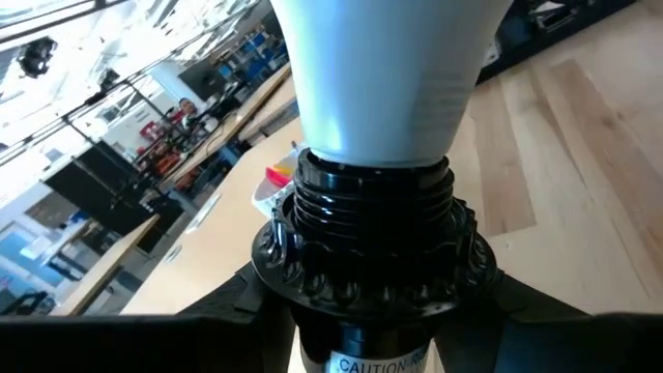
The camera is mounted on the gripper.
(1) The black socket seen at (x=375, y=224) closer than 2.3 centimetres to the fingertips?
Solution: no
